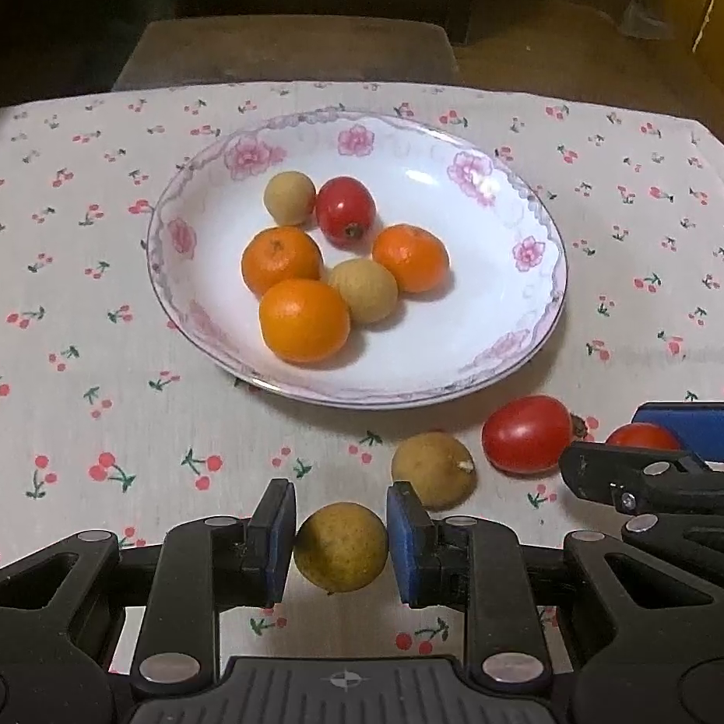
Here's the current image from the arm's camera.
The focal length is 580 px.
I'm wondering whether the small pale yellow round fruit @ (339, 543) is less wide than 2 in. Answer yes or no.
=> Yes
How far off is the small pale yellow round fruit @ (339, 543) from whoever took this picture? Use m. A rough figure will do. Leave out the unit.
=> 0.14
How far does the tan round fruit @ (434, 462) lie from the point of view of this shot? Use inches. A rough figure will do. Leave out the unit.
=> 8
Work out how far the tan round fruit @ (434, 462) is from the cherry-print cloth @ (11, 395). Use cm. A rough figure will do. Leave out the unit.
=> 18
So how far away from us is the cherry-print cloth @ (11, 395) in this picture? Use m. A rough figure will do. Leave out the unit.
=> 0.22
